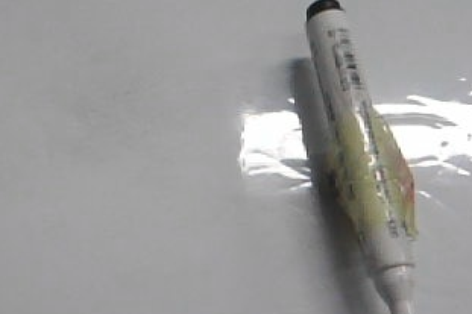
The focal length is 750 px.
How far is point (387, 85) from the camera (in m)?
0.29
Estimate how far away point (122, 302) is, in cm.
25.9
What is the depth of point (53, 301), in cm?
25.8
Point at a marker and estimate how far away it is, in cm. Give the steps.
Location: (369, 173)
Endpoints: (333, 186), (403, 156)
Span in the image = sqrt((403 - 333)^2 + (186 - 156)^2) = 76 px
Physical span ≈ 2.7 cm
Depth = focal length * physical span / span in the image = 750 * 2.7 / 76 = 26.6 cm
